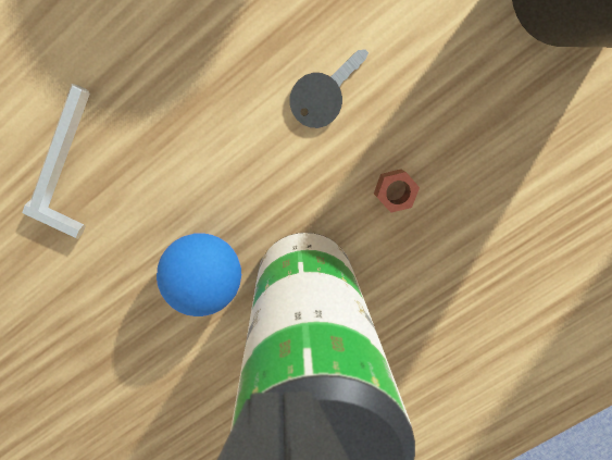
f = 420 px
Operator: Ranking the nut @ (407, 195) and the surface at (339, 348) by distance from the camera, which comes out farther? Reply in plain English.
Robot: In terms of distance to the camera, between the nut @ (407, 195) and the surface at (339, 348) the larger belongs to the nut @ (407, 195).
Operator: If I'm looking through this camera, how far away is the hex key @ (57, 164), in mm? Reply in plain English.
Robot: The hex key @ (57, 164) appears at a camera distance of 212 mm.
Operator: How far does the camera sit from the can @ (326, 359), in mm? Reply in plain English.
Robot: The can @ (326, 359) has a depth from the camera of 118 mm.
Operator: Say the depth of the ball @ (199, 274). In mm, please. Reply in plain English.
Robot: Seen from the camera, the ball @ (199, 274) lies at a depth of 196 mm.
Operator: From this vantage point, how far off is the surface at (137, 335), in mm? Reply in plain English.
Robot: The camera is separated from the surface at (137, 335) by 250 mm.
